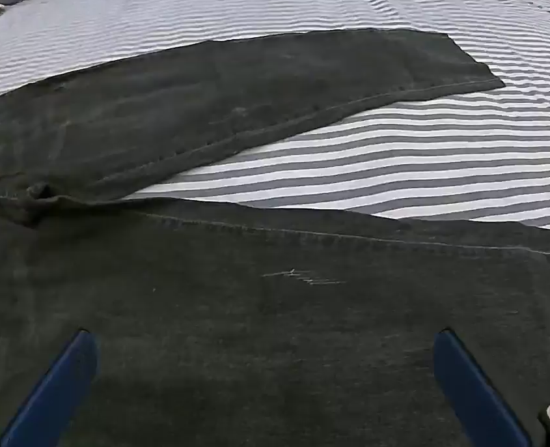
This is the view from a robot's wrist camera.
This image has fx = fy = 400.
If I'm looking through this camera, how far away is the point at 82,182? About 0.344 m
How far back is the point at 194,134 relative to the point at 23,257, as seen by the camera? About 0.083 m
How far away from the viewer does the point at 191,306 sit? About 0.275 m
